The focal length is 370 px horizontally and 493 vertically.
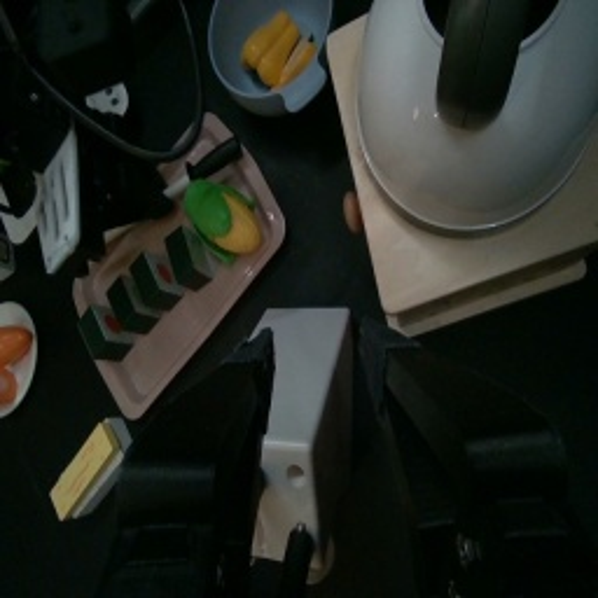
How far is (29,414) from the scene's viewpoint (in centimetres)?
44.6

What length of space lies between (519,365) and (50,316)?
1.737 ft

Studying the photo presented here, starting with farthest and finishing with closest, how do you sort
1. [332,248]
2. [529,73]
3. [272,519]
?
1. [332,248]
2. [272,519]
3. [529,73]

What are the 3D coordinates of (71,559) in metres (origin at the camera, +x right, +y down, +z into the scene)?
(-0.251, 0.215, 0.396)

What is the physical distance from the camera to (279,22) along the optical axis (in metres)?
0.392

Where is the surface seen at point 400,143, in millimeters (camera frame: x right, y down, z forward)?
(51, -59, 187)

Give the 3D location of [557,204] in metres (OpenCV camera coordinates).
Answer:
(0.144, -0.039, 0.204)

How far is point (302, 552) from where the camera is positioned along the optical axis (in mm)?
199

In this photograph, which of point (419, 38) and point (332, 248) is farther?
point (332, 248)

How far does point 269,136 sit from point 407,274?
9.87 inches

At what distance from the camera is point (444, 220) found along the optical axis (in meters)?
0.202

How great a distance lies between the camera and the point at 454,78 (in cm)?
13.1

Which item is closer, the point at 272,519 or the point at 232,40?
the point at 272,519

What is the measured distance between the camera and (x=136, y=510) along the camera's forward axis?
7.0cm

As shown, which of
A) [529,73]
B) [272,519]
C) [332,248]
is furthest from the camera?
[332,248]

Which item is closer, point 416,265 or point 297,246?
point 416,265

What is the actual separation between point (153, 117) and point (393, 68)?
0.387 metres

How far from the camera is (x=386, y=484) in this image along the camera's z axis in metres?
0.321

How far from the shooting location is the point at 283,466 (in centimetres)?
19.9

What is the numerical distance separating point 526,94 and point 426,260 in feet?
0.275

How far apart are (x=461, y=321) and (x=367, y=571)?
182mm

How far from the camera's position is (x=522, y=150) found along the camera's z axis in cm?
16.6

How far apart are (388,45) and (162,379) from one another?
32.7 cm
